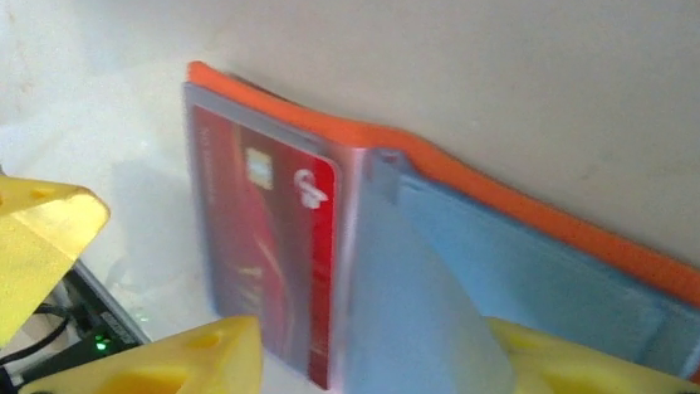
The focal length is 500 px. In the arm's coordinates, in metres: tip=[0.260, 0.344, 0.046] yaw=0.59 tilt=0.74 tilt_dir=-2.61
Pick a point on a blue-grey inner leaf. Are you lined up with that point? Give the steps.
Blue-grey inner leaf: pixel (422, 326)
Where the gripper would land, going straight down: (436, 280)
Gap right in the image: about -0.002 m
Gap up in the image: about -0.014 m
Image right, in the arm's axes = (cos(yaw), sin(yaw)) = (cos(0.59), sin(0.59)) = (0.831, 0.556)
Image up, in the arm's axes = (-sin(yaw), cos(yaw)) = (-0.556, 0.831)
Move = gap right * image right + gap up * image up = -0.002 * (0.831, 0.556) + (-0.014) * (-0.556, 0.831) = (0.006, -0.013) m
Target = tip + move = (0.260, 0.344) + (0.006, -0.013) = (0.266, 0.331) m
Length of the move = sqrt(0.006^2 + (-0.013)^2) = 0.014 m
Lined up (within 0.02 m)? 0.014 < 0.02, so yes
